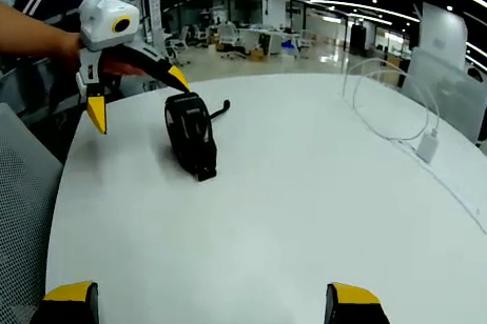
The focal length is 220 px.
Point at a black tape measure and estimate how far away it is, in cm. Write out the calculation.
Pixel: (187, 117)
Opposite edges: (184, 169), (199, 96)
Apparent span = √((199 - 184)² + (169 - 96)²) = 75 px
Physical span ≈ 9.2 cm
Depth = focal length × physical span / apparent span = 220 × 9.2 / 75 = 27.0 cm
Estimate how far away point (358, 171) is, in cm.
27.1
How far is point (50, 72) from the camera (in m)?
0.856
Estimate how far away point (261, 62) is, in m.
3.585
